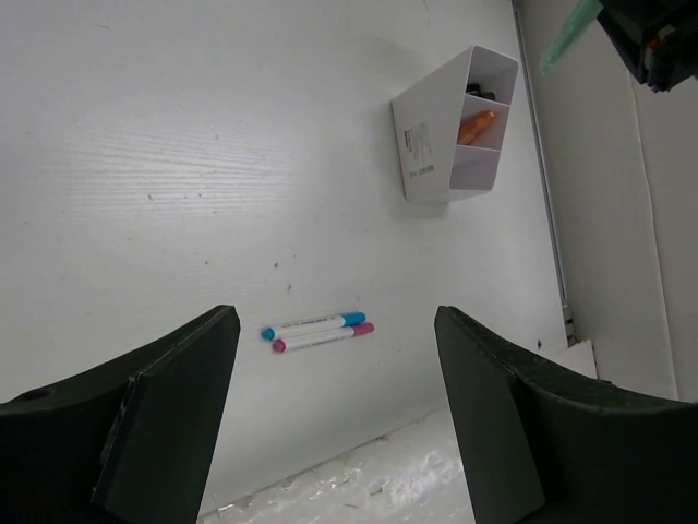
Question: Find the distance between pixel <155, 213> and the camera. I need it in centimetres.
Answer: 36.6

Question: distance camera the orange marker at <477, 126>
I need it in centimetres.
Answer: 54.1

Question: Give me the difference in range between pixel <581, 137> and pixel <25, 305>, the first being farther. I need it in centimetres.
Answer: 48.0

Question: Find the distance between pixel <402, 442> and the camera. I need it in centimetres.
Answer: 50.1

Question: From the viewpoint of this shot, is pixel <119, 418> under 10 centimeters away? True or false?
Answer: True

